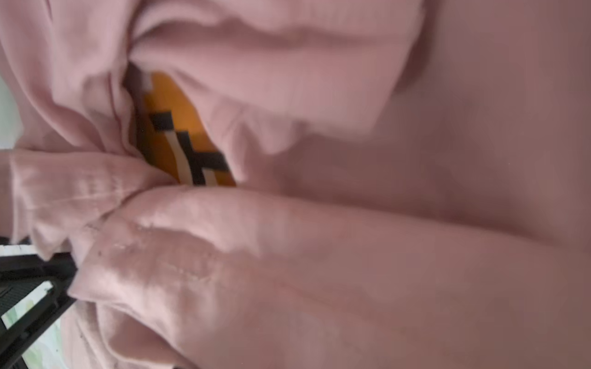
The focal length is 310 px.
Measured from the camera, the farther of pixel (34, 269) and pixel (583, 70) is pixel (34, 269).
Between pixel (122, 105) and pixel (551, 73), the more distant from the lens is pixel (122, 105).
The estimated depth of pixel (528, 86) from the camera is 60 millimetres.
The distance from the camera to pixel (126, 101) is 101 millimetres.
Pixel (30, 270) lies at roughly 118 millimetres from the camera.
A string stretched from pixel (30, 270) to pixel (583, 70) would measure 179 millimetres.
